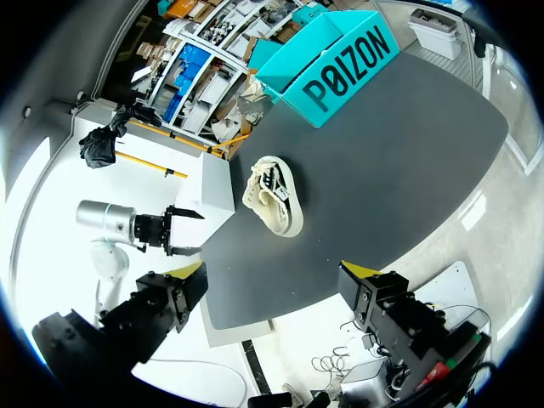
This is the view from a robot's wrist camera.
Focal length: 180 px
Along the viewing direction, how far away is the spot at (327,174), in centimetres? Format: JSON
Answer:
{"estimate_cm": 41.2}
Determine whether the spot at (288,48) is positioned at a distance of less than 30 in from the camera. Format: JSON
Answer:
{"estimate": true}
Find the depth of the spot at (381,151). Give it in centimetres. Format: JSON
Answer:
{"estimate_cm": 32.1}
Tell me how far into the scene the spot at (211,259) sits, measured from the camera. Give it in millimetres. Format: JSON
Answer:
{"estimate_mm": 722}
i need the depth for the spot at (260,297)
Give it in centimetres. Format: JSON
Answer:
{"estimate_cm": 46.7}
